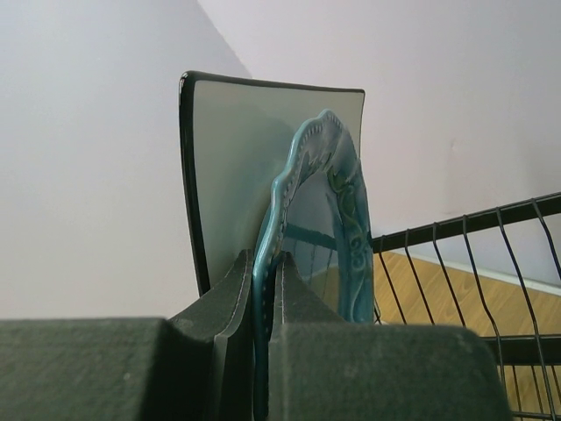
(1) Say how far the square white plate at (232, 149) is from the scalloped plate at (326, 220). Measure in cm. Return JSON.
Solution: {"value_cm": 8.3}
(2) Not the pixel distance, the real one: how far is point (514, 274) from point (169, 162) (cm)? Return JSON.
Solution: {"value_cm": 56.0}
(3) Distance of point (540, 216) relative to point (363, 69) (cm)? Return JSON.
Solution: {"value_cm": 30.8}
